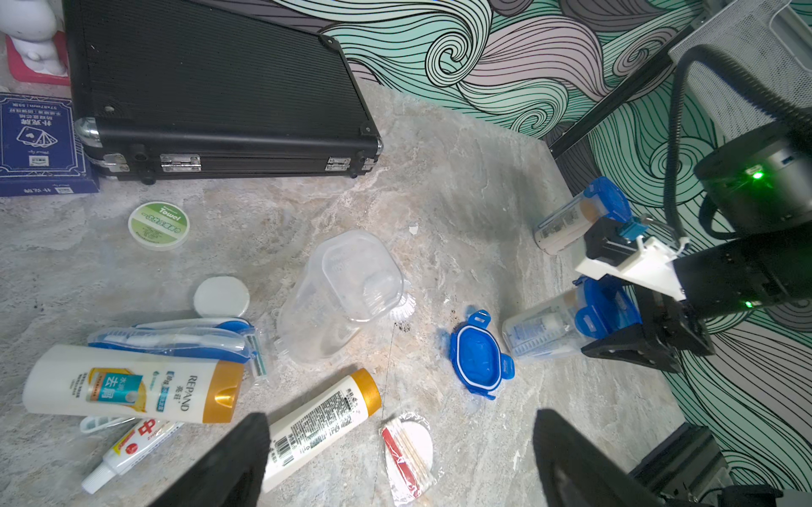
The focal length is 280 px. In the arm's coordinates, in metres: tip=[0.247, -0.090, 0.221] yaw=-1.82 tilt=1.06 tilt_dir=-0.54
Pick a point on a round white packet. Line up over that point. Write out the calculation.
Round white packet: at (222, 296)
Going straight down, the gripper lands at: (296, 429)
Error right in the picture ≈ -0.086 m
Error up in the picture ≈ 0.104 m
Picture right, in the arm's axes = (cos(yaw), sin(yaw)) = (cos(-1.82), sin(-1.82)) = (-0.247, -0.969)
Picture up, in the arm's axes = (-sin(yaw), cos(yaw)) = (0.969, -0.247)
Move = error right × picture right + error up × picture up = -0.086 × (-0.247, -0.969) + 0.104 × (0.969, -0.247) = (0.122, 0.058) m
Target = tip + move = (0.247, -0.090) + (0.122, 0.058) = (0.369, -0.032) m
Length of the move = √(0.122² + 0.058²) = 0.135 m
Lined up already (within 0.02 m)? 0.135 ≥ 0.02, so no
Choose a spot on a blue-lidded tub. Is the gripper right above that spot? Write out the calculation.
Blue-lidded tub: at (541, 329)
Going straight down, the gripper lands at: (296, 429)
Error right in the picture ≈ 0.291 m
Error up in the picture ≈ 0.110 m
Picture right, in the arm's axes = (cos(yaw), sin(yaw)) = (cos(-1.82), sin(-1.82)) = (-0.247, -0.969)
Picture up, in the arm's axes = (-sin(yaw), cos(yaw)) = (0.969, -0.247)
Move = error right × picture right + error up × picture up = 0.291 × (-0.247, -0.969) + 0.110 × (0.969, -0.247) = (0.035, -0.309) m
Target = tip + move = (0.247, -0.090) + (0.035, -0.309) = (0.282, -0.399) m
Length of the move = √(0.035² + (-0.309)²) = 0.311 m
Lined up (within 0.02 m)? 0.311 ≥ 0.02, so no
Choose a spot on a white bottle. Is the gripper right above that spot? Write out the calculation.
White bottle: at (75, 387)
Going straight down, the gripper lands at: (296, 429)
Error right in the picture ≈ -0.150 m
Error up in the picture ≈ 0.021 m
Picture right, in the arm's axes = (cos(yaw), sin(yaw)) = (cos(-1.82), sin(-1.82)) = (-0.247, -0.969)
Picture up, in the arm's axes = (-sin(yaw), cos(yaw)) = (0.969, -0.247)
Move = error right × picture right + error up × picture up = -0.150 × (-0.247, -0.969) + 0.021 × (0.969, -0.247) = (0.057, 0.140) m
Target = tip + move = (0.247, -0.090) + (0.057, 0.140) = (0.304, 0.050) m
Length of the move = √(0.057² + 0.140²) = 0.151 m
Lined up (within 0.02 m)? 0.151 ≥ 0.02, so no
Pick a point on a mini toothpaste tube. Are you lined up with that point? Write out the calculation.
Mini toothpaste tube: at (131, 447)
Going straight down, the gripper lands at: (296, 429)
Error right in the picture ≈ -0.112 m
Error up in the picture ≈ -0.012 m
Picture right, in the arm's axes = (cos(yaw), sin(yaw)) = (cos(-1.82), sin(-1.82)) = (-0.247, -0.969)
Picture up, in the arm's axes = (-sin(yaw), cos(yaw)) = (0.969, -0.247)
Move = error right × picture right + error up × picture up = -0.112 × (-0.247, -0.969) + (-0.012) × (0.969, -0.247) = (0.016, 0.111) m
Target = tip + move = (0.247, -0.090) + (0.016, 0.111) = (0.263, 0.021) m
Length of the move = √(0.016² + 0.111²) = 0.112 m
Lined up (within 0.02 m)? 0.112 ≥ 0.02, so no
